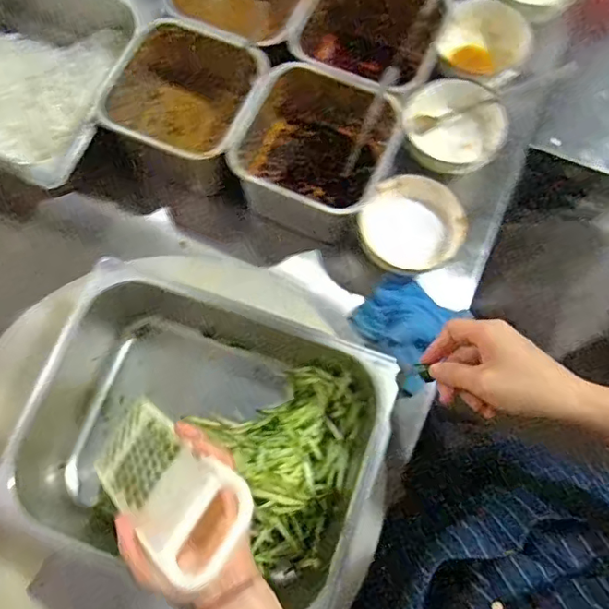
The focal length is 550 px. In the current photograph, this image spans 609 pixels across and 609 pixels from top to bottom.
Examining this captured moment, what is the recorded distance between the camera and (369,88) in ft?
1.96

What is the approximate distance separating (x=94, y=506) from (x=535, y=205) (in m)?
0.69

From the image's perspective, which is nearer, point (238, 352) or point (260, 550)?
point (260, 550)

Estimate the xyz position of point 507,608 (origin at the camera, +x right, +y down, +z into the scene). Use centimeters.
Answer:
(14.9, 22.5, 41.4)

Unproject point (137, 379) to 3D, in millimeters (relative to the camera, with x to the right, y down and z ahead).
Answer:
(-187, 84, 598)

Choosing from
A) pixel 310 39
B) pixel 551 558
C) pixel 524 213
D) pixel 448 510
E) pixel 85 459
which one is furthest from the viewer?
pixel 524 213

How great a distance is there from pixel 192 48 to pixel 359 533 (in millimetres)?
591

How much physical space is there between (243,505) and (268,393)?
206 mm

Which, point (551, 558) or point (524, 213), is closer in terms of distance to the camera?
point (551, 558)

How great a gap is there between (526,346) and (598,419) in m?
0.07

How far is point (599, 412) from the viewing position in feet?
1.35

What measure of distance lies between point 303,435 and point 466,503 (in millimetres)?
162

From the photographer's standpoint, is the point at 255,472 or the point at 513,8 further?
the point at 513,8

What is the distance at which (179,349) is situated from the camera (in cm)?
60.8

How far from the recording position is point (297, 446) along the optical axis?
0.55 m

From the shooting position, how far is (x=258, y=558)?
0.55 m

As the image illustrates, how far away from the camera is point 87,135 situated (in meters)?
0.58

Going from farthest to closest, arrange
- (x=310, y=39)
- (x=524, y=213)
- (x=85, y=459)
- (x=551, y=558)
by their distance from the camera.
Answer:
(x=524, y=213) → (x=310, y=39) → (x=85, y=459) → (x=551, y=558)

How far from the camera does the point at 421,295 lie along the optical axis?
625 mm

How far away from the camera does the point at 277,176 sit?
63.2cm

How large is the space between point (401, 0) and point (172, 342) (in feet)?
1.62

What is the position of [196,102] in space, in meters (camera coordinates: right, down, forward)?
(-0.138, -0.256, 0.688)

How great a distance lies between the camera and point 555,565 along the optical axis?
42.8 centimetres
